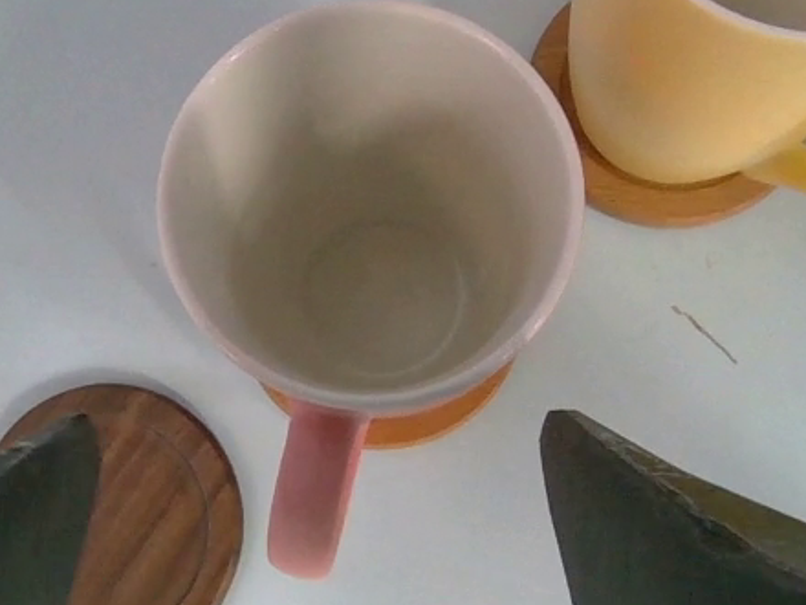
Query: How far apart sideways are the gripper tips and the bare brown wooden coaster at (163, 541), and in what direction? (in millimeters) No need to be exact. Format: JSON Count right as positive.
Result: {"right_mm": -50}
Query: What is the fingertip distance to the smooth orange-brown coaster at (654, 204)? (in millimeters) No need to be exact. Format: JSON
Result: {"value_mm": 155}
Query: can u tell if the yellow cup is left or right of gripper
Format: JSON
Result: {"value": "right"}
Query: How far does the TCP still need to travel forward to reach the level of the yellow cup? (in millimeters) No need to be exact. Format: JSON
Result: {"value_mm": 137}
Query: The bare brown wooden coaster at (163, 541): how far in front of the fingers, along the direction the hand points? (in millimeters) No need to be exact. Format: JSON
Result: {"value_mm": 27}
